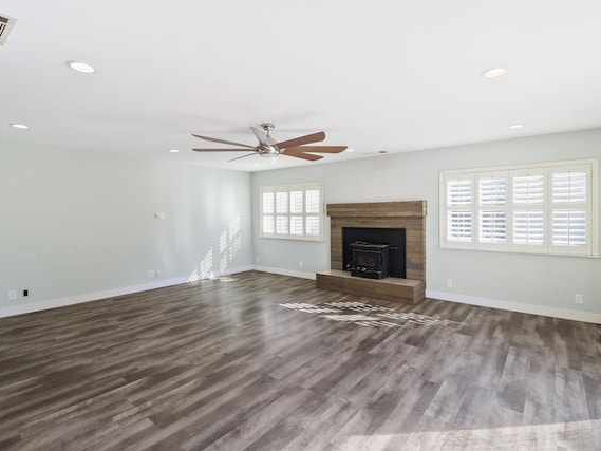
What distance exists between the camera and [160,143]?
16.0 ft

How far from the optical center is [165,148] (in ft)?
17.2

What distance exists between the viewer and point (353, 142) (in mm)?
4817

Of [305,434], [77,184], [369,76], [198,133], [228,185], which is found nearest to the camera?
[305,434]

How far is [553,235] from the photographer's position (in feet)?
14.2

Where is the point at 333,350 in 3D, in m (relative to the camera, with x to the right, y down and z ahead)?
(0.35, 1.33, 3.44)

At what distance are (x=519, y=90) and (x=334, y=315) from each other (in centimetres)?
339

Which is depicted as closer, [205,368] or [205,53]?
[205,53]

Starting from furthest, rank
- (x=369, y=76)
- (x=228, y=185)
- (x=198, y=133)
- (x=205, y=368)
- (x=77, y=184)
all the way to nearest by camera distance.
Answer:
(x=228, y=185) → (x=77, y=184) → (x=198, y=133) → (x=205, y=368) → (x=369, y=76)

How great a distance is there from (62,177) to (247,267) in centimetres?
432

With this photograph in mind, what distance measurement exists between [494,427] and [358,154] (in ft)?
15.0

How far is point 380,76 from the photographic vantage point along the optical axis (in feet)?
8.40

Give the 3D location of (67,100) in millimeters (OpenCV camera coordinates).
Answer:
(-2204, -1177, 3090)

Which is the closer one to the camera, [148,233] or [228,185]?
[148,233]

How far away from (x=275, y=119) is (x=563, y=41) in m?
2.53

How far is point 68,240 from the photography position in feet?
17.5

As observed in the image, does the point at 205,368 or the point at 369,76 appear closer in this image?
the point at 369,76

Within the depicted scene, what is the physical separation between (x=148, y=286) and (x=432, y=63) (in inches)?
239

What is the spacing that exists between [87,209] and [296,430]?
16.9ft

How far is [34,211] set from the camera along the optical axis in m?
5.00

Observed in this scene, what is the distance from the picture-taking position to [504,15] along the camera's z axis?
1774 millimetres

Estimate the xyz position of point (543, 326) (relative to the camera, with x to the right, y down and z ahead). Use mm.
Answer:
(3066, 1279, 4036)

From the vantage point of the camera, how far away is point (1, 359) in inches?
130
